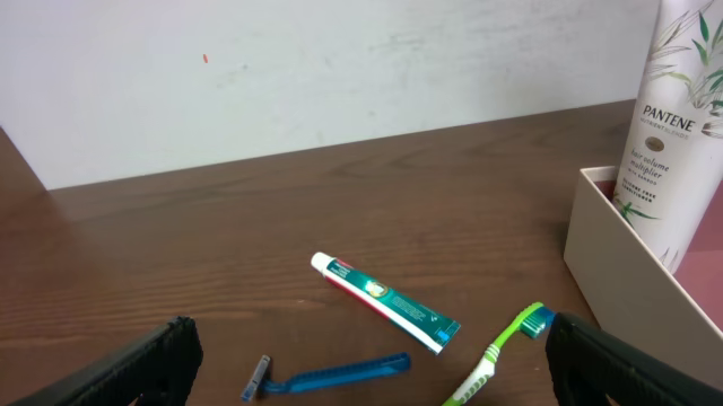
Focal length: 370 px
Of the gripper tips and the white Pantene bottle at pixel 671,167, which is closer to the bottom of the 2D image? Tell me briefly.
The gripper tips are closer to the bottom edge than the white Pantene bottle at pixel 671,167.
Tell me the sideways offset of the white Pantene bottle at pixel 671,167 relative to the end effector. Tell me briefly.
It's 180 mm to the right.
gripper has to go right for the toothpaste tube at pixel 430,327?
yes
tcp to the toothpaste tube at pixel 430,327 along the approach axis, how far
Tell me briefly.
Something like 136 mm.
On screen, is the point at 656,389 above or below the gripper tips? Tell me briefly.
In the camera image, the point at 656,389 is below the gripper tips.
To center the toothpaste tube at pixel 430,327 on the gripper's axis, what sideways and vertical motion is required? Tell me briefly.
You'd move 51 mm to the right and 132 mm down.
